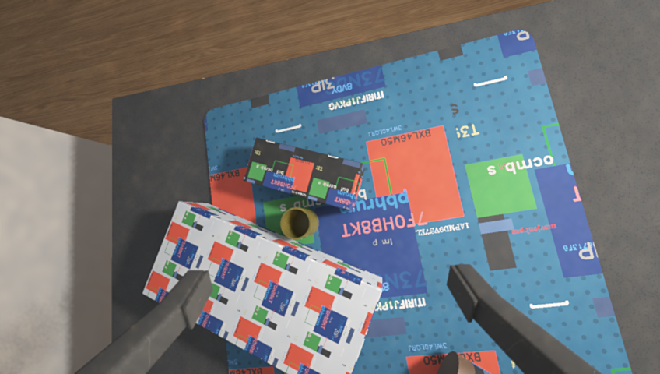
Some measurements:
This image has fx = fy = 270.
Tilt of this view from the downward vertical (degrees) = 13
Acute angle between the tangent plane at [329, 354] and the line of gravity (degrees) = 90
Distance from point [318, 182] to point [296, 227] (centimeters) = 6.8
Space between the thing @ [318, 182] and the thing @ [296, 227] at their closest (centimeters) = 1.1
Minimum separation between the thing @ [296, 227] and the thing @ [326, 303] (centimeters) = 0.8
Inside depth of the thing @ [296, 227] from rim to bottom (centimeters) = 3.4
